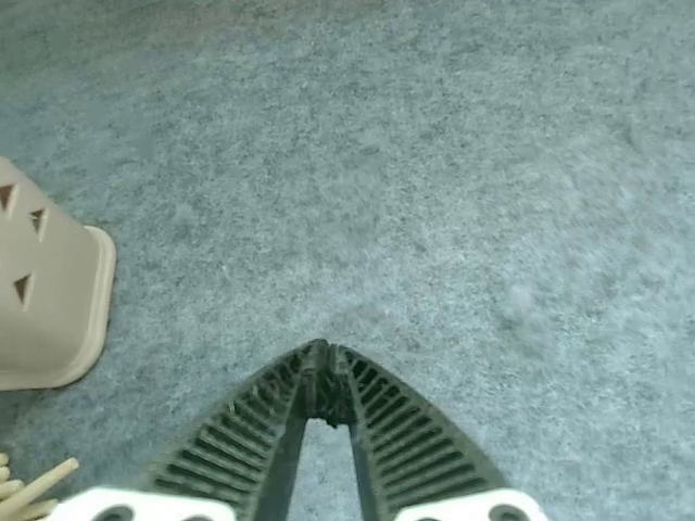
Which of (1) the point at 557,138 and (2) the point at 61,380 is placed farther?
(1) the point at 557,138

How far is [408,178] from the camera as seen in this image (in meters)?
0.226

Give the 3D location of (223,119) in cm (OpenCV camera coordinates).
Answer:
(-6.9, -7.2, 24.9)

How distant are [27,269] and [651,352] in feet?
0.740

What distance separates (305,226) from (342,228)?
0.055 feet

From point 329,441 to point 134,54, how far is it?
0.769ft

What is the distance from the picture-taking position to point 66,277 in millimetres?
188

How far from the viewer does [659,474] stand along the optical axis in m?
0.166

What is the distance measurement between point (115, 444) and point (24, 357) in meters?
0.045

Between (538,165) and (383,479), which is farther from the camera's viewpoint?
(538,165)

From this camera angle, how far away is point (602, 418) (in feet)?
0.575

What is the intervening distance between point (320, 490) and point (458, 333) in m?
0.077

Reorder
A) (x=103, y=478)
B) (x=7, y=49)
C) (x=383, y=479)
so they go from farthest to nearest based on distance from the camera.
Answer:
(x=7, y=49) → (x=103, y=478) → (x=383, y=479)

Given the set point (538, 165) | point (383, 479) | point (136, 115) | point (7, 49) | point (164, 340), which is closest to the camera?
point (383, 479)

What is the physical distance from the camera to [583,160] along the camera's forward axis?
0.735 feet

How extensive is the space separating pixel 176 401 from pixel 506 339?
0.130 meters

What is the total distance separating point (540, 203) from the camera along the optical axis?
0.708 feet

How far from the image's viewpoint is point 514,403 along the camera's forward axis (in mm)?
180

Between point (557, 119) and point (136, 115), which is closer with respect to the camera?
point (557, 119)

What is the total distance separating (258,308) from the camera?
0.204 metres

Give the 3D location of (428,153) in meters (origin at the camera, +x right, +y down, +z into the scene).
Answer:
(0.032, -0.051, 0.232)

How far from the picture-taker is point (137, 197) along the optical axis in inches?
9.16

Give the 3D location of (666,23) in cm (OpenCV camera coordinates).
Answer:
(16.1, -12.5, 25.6)
